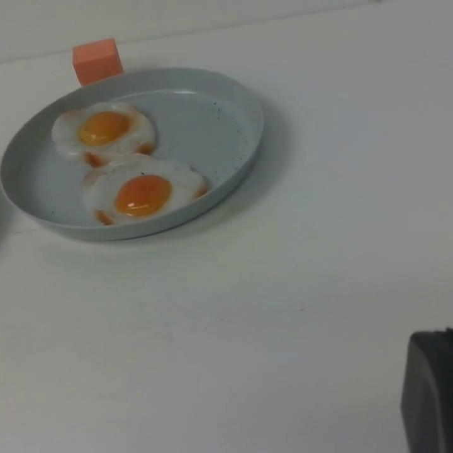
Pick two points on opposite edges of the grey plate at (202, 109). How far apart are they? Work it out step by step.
Physical size ≈ 18.0 cm
Edges: (3, 187), (263, 122)
Size in the image = √((263 − 3)² + (187 − 122)²) = 268 px
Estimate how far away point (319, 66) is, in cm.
46.2
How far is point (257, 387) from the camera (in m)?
0.264
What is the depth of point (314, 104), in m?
0.423
